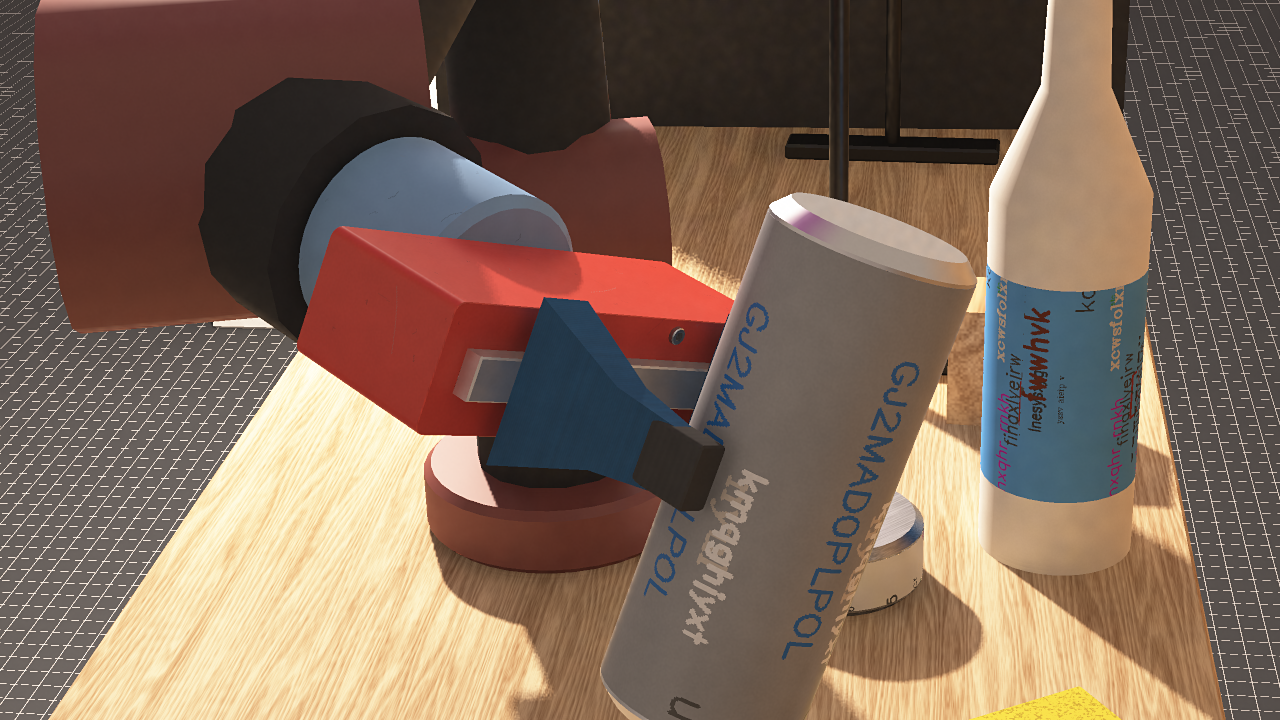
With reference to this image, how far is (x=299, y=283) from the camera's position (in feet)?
2.067

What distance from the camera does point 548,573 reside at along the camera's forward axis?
43.22 inches

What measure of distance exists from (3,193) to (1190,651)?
2.858m

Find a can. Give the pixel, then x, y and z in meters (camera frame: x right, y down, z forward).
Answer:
(790,464), at (0.035, 0.024, 0.515)

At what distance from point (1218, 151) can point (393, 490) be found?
2605 mm

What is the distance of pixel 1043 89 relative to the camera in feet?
3.332

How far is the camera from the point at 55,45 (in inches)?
25.23

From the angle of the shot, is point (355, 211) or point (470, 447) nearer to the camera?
point (355, 211)

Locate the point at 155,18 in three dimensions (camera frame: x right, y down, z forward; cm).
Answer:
(-14.3, -10.1, 65.0)

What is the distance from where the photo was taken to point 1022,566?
3.558 ft

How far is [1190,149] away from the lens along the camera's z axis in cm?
354.5

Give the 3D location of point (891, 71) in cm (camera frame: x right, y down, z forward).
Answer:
(18.7, -21.5, 163.9)

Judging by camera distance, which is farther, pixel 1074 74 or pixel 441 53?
pixel 1074 74

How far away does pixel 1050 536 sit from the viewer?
1.072m

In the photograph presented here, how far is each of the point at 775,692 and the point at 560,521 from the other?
21.79 inches

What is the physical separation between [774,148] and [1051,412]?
26.97 inches

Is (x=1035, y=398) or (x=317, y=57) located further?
(x=1035, y=398)

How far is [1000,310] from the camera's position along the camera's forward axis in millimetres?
1045
